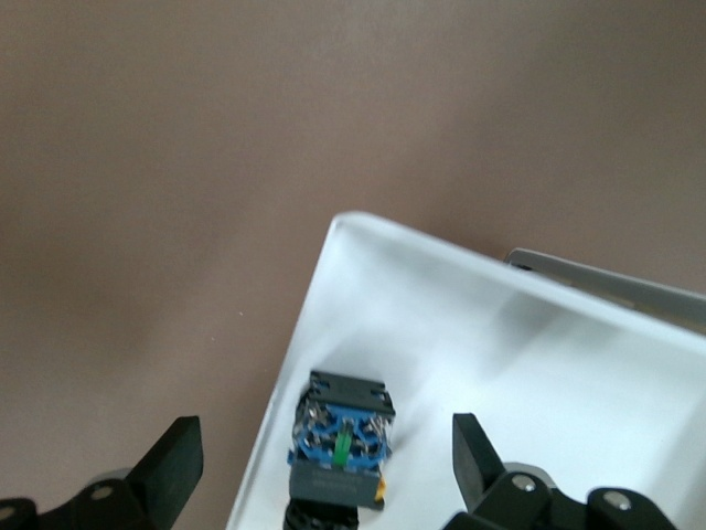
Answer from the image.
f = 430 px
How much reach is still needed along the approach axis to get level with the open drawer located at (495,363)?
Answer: 22 mm
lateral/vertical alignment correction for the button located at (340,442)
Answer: right: 5 mm and down: 4 mm
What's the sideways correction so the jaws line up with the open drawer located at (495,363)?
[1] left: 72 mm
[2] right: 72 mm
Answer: 2
